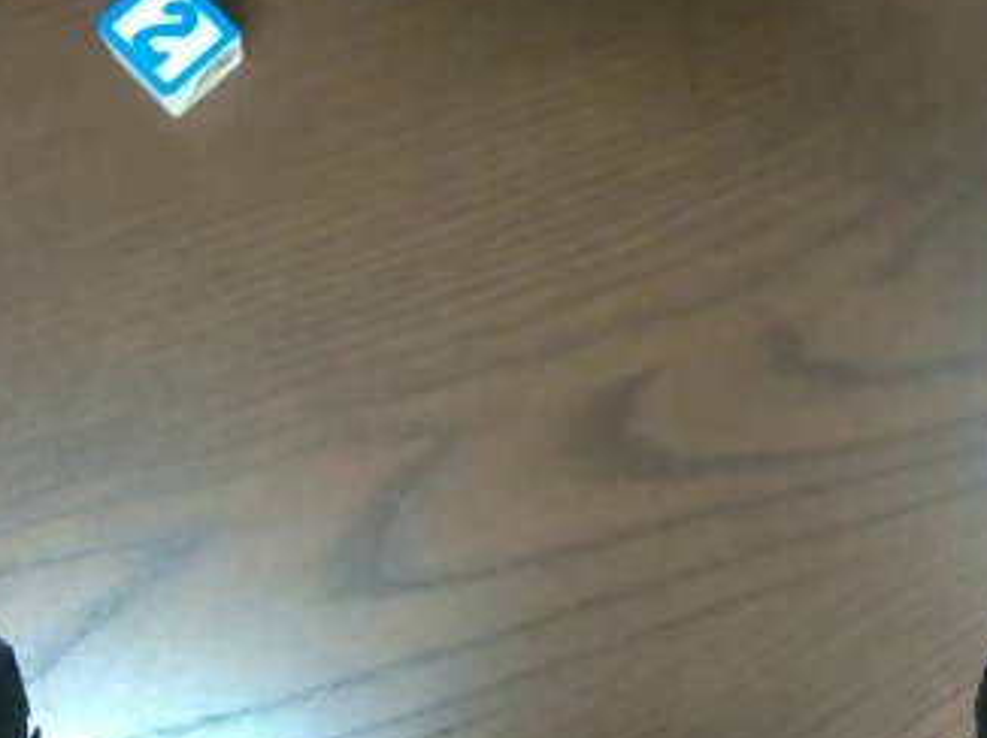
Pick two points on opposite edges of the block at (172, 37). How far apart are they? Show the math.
Physical size ≈ 3.1 cm
Edge pixels: (132, 75), (210, 3)
Size in the image = √((210 − 132)² + (75 − 3)²) = 106 px
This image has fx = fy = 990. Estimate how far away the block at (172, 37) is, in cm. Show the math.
Distance from the camera = focal length × physical size ÷ size in the image = 990 × 3.1 ÷ 106 = 29.0 cm
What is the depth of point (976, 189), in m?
0.374
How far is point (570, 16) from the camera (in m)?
0.339
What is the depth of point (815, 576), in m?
0.365
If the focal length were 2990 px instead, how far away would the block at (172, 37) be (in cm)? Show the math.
Distance from the camera = focal length × physical size ÷ size in the image = 2990 × 3.1 ÷ 106 = 87.4 cm
